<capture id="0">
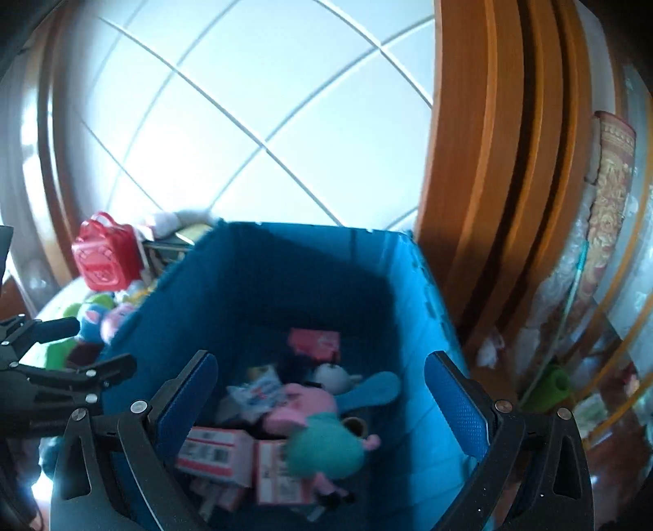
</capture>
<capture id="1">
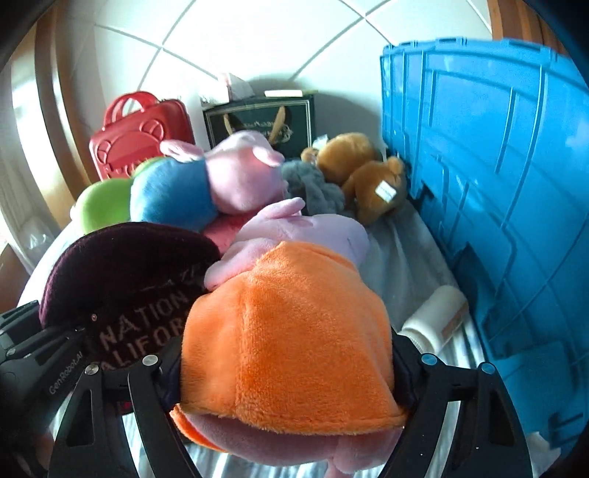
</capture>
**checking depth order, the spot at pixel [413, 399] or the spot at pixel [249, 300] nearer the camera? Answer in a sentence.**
The spot at pixel [413, 399] is closer to the camera.

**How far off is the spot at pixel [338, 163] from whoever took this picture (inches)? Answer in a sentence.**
The depth is 13.2 inches.

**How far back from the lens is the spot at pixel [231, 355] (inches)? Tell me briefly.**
Around 3.0 inches.

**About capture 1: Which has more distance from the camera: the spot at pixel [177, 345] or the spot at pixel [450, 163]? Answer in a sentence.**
My answer is the spot at pixel [450, 163].

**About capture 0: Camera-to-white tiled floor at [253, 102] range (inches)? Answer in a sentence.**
The white tiled floor at [253, 102] sits about 20.6 inches away.

